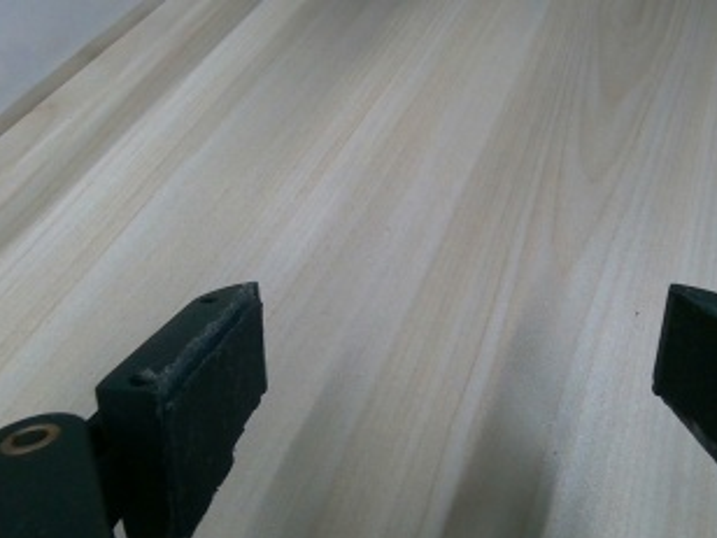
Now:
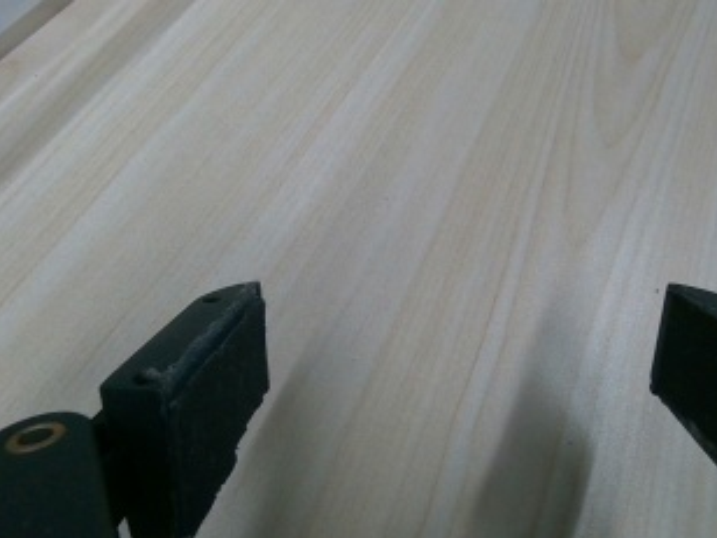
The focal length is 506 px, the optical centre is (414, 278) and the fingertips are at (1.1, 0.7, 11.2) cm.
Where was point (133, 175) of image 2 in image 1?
[158, 207]
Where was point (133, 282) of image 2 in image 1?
[158, 305]
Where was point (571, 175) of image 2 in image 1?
[558, 207]
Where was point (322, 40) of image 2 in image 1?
[329, 84]
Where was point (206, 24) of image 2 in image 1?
[224, 70]
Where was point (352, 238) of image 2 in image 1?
[357, 265]
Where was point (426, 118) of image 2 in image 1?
[425, 155]
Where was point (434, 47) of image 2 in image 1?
[432, 90]
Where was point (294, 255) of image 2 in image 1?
[304, 280]
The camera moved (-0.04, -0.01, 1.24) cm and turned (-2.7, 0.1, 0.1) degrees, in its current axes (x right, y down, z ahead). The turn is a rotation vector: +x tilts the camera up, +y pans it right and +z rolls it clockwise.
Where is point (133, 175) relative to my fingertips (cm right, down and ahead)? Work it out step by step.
Same point in image 1: (158, 207)
Lens distortion: small
With the camera's turn undone = (158, 207) rotated by (2.7, -0.1, -0.1) degrees = (155, 183)
Parallax in x = 155 - 133 = 22 px
Pixels from centre = 155 - 414 = -259 px
Depth = (focal length × move right - pixels from centre × move ahead) / parallax = (506 × (-0.04) - (-259) × 1.24) / 22 = (-20.24 - (-321.16)) / 22 = 300.92 / 22 = 13.7 cm
Right of the camera = (x - centre x) × depth / focal length = (133 - 414) × 13.7 / 506 = -7.6 cm
Down from the camera = (y - centre y) × depth / focal length = (175 - 278) × 13.7 / 506 = -2.8 cm
From the fingertips = (right, down, depth) - fingertips = (-7.6, -2.8, 13.7) - (1.1, 0.7, 11.2) = (-8.7, -3.5, 2.5) cm
Is that point where the fingertips would close? no
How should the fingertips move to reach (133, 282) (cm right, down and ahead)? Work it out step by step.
Same point in image 1: (158, 305)
Lens distortion: small
With the camera's turn undone = (158, 305) rotated by (2.7, -0.1, -0.1) degrees = (157, 282)
Parallax in x = 157 - 133 = 24 px
Pixels from centre = 157 - 414 = -257 px
Depth = (focal length × move right - pixels from centre × move ahead) / parallax = (506 × (-0.04) - (-257) × 1.24) / 24 = (-20.24 - (-318.68)) / 24 = 298.44 / 24 = 12.4 cm
Right of the camera = (x - centre x) × depth / focal length = (133 - 414) × 12.4 / 506 = -6.9 cm
Down from the camera = (y - centre y) × depth / focal length = (282 - 278) × 12.4 / 506 = 0.1 cm
From the fingertips = (right, down, depth) - fingertips = (-6.9, 0.1, 12.4) - (1.1, 0.7, 11.2) = (-8.0, -0.6, 1.2) cm
Is that point where the fingertips would close? no
